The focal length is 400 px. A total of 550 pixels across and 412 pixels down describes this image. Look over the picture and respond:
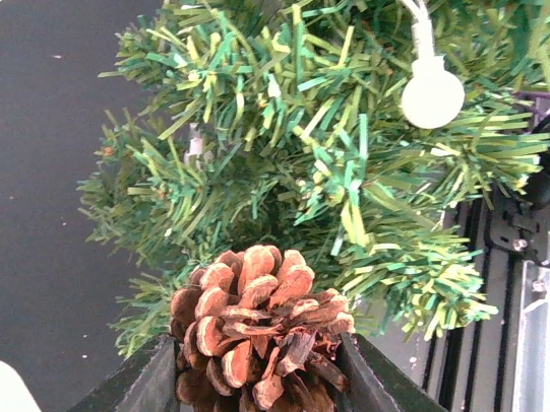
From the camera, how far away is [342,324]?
0.304 ft

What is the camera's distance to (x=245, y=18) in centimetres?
12.0

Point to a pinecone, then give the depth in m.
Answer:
[256,325], 0.091 m

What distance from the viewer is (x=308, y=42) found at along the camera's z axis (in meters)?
0.114

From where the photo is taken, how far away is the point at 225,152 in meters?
0.148

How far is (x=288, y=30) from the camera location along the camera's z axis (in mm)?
110

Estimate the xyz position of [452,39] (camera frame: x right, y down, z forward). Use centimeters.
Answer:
(5.1, -4.8, 11.7)

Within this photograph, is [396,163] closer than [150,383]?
No

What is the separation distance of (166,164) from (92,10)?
23.20 inches

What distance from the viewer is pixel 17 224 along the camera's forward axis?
415 mm

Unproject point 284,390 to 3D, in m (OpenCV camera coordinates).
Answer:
(0.002, 0.041, 0.088)

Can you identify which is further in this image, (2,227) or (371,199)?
(2,227)

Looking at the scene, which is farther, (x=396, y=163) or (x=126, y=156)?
(x=126, y=156)

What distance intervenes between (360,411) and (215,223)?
11.4 centimetres

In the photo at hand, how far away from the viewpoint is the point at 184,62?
10.9 centimetres

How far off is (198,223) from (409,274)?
77 millimetres

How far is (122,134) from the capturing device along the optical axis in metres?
0.186

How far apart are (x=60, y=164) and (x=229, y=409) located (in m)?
0.451
